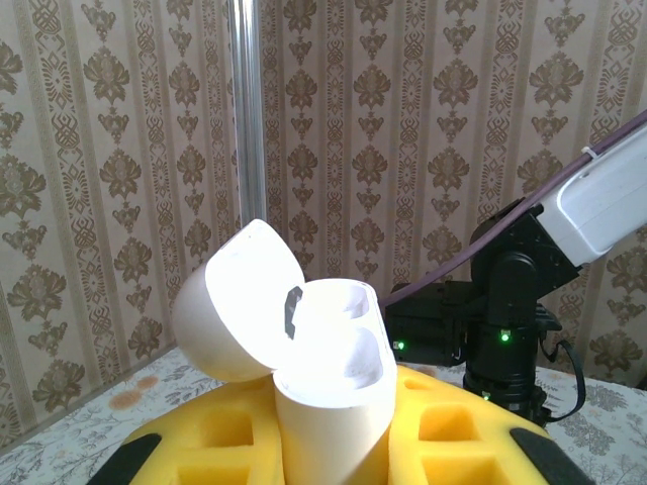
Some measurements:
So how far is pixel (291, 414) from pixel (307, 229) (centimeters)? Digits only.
75.6

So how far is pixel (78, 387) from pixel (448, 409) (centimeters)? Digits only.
64.2

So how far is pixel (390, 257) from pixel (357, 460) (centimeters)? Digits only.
69.5

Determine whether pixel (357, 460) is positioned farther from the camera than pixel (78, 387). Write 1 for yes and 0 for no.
0

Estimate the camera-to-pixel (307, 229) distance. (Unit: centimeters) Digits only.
81.6

